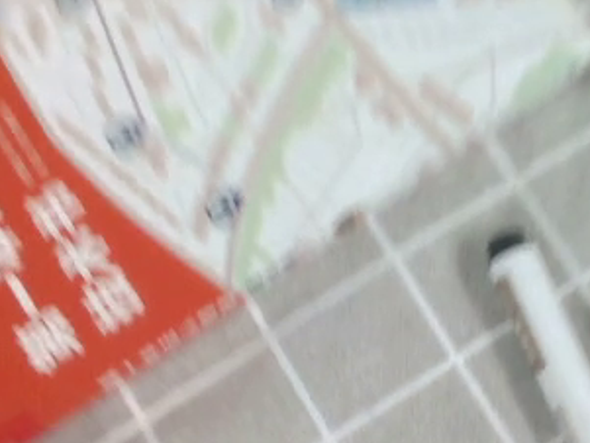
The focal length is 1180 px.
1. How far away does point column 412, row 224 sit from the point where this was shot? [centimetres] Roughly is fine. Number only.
39
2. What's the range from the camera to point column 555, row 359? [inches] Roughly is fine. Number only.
14
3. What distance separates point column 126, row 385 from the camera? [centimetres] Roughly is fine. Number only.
39
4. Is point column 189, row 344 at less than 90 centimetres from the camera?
yes
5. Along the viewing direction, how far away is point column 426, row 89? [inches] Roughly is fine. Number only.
15
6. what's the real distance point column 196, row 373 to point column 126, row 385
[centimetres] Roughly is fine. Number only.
2
